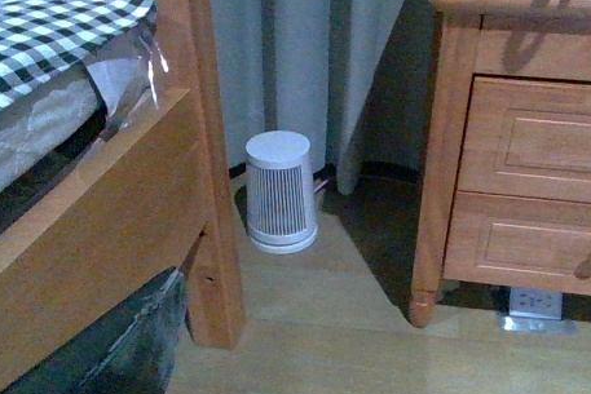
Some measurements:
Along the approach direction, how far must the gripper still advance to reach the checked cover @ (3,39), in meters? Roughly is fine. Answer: 0.25 m.
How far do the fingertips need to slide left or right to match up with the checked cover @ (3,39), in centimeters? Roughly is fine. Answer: Left by 23 cm.
